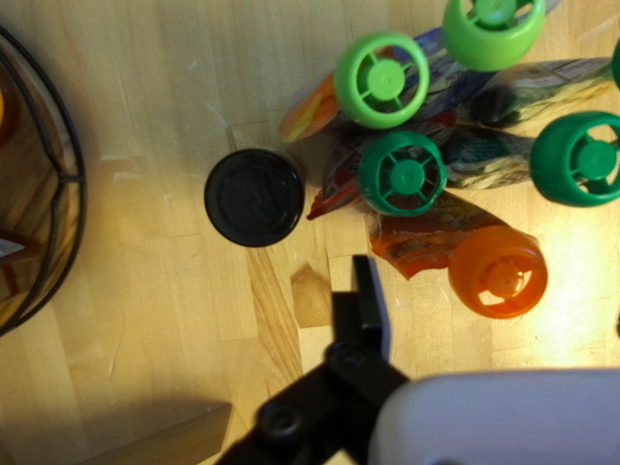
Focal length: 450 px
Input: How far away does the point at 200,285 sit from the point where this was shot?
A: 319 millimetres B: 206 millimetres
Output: A
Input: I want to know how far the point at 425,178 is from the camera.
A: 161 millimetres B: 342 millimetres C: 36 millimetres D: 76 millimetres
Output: A
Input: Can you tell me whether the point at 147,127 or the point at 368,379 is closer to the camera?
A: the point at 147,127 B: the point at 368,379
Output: B
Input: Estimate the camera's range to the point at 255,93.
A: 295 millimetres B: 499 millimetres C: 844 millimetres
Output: A
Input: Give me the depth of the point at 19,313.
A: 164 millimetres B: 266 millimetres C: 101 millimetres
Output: B
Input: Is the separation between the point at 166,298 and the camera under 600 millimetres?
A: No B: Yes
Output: B
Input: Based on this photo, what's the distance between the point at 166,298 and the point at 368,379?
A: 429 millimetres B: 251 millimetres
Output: B
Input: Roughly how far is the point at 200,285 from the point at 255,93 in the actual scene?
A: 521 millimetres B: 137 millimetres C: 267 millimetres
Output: B
